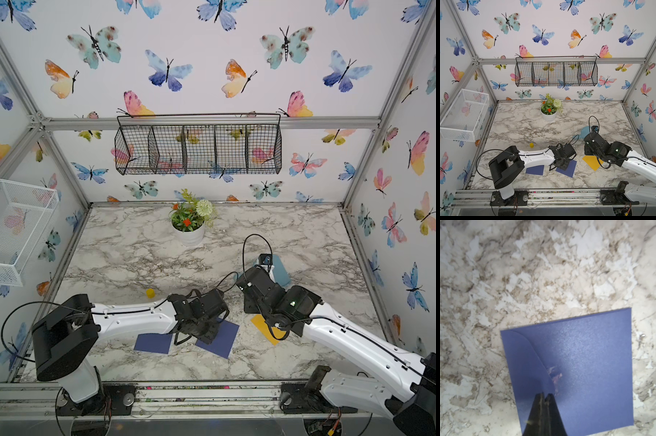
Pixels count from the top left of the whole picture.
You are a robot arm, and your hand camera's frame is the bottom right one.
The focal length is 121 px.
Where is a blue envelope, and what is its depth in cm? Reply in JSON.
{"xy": [588, 362], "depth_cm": 10.5}
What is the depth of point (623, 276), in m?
0.096
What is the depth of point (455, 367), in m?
0.100
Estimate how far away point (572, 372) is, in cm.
10.5
